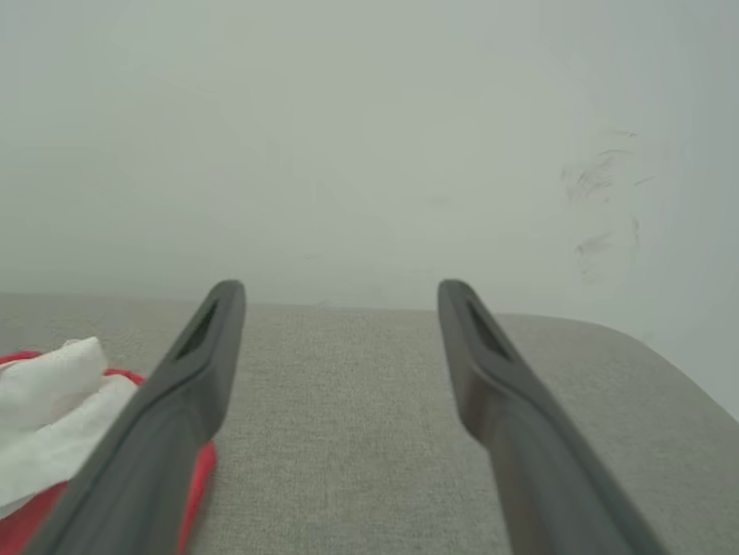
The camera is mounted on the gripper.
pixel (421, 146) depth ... 59.4 cm
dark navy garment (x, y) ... no dark navy garment visible
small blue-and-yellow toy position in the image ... not in frame
